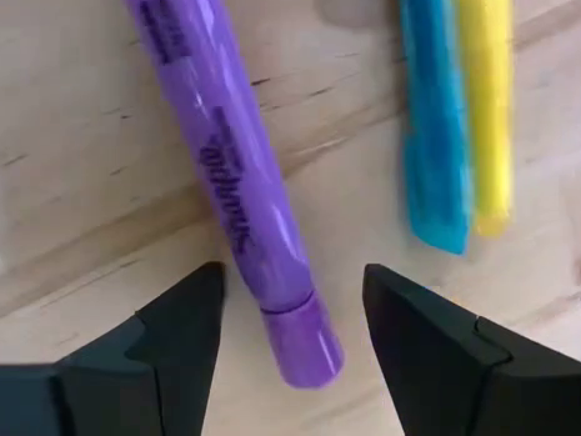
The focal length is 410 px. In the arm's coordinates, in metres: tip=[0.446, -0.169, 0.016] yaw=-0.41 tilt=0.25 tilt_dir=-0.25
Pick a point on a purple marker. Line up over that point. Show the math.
Purple marker: pixel (236, 199)
Spot straight below the gripper: (300, 285)
Offset right in the image ~ -0.018 m
Offset up in the image ~ 0.028 m
Image right, in the arm's axes = (cos(yaw), sin(yaw)) = (cos(-0.41), sin(-0.41)) = (0.917, -0.399)
Image up, in the arm's axes = (-sin(yaw), cos(yaw)) = (0.399, 0.917)
Move = offset right * image right + offset up * image up = -0.018 * (0.917, -0.399) + 0.028 * (0.399, 0.917) = (-0.005, 0.033) m
Target = tip + move = (0.446, -0.169) + (-0.005, 0.033) = (0.441, -0.136) m
Distance to move = sqrt((-0.005)**2 + 0.033**2) = 0.033 m
Lined up before moving (within 0.02 m)? 0.033 >= 0.02, so no
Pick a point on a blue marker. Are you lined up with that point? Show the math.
Blue marker: pixel (435, 125)
Spot straight below the gripper: (300, 285)
Offset right in the image ~ 0.031 m
Offset up in the image ~ 0.042 m
Image right, in the arm's axes = (cos(yaw), sin(yaw)) = (cos(-0.41), sin(-0.41)) = (0.917, -0.399)
Image up, in the arm's axes = (-sin(yaw), cos(yaw)) = (0.399, 0.917)
Move = offset right * image right + offset up * image up = 0.031 * (0.917, -0.399) + 0.042 * (0.399, 0.917) = (0.045, 0.026) m
Target = tip + move = (0.446, -0.169) + (0.045, 0.026) = (0.491, -0.143) m
Distance to move = sqrt(0.045**2 + 0.026**2) = 0.052 m
Lined up (within 0.02 m)? 0.052 >= 0.02, so no
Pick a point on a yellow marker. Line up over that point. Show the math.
Yellow marker: pixel (485, 100)
Spot straight below the gripper: (300, 285)
Offset right in the image ~ 0.042 m
Offset up in the image ~ 0.047 m
Image right, in the arm's axes = (cos(yaw), sin(yaw)) = (cos(-0.41), sin(-0.41)) = (0.917, -0.399)
Image up, in the arm's axes = (-sin(yaw), cos(yaw)) = (0.399, 0.917)
Move = offset right * image right + offset up * image up = 0.042 * (0.917, -0.399) + 0.047 * (0.399, 0.917) = (0.057, 0.026) m
Target = tip + move = (0.446, -0.169) + (0.057, 0.026) = (0.503, -0.143) m
Distance to move = sqrt(0.057**2 + 0.026**2) = 0.063 m
Lined up before moving (within 0.02 m)? 0.063 >= 0.02, so no
